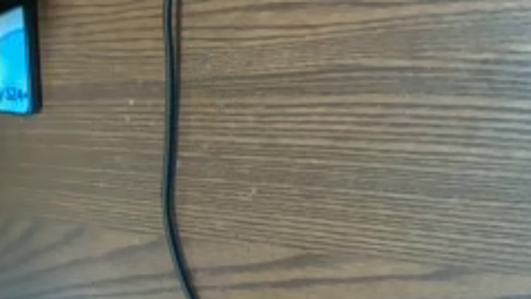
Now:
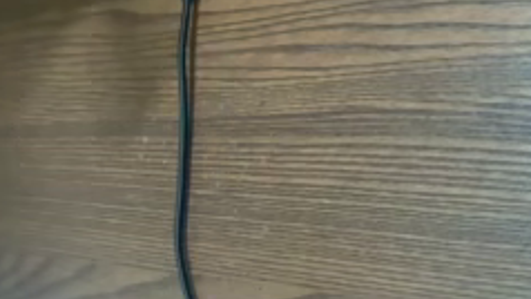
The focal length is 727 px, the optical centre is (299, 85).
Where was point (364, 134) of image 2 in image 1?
[353, 93]
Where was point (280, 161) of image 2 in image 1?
[267, 122]
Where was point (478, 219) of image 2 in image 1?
[467, 177]
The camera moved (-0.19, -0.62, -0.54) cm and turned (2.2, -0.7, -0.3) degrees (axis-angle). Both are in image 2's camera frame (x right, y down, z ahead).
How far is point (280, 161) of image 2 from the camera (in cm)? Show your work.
Match in image 1: (267, 122)
Lens distortion: small
Corrected for the turn = (267, 122) rotated by (-2.2, 0.7, 0.3) degrees = (276, 150)
Parallax in y = 150 - 161 = -11 px
Pixels from centre = 150 - 85 = 65 px
Depth = (focal length * move down - pixels from centre * move ahead) / parallax = (727 * (-0.62) - 65 * (-0.54)) / (-11) = (-450.74 - (-35.1)) / (-11) = -415.64 / (-11) = 37.8 cm
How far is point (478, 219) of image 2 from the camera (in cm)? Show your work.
Match in image 1: (467, 177)
Lens distortion: small
Corrected for the turn = (467, 177) rotated by (-2.2, 0.7, 0.3) degrees = (477, 207)
Parallax in y = 207 - 219 = -12 px
Pixels from centre = 207 - 85 = 122 px
Depth = (focal length * move down - pixels from centre * move ahead) / parallax = (727 * (-0.62) - 122 * (-0.54)) / (-12) = (-450.74 - (-65.88)) / (-12) = -384.86 / (-12) = 32.1 cm
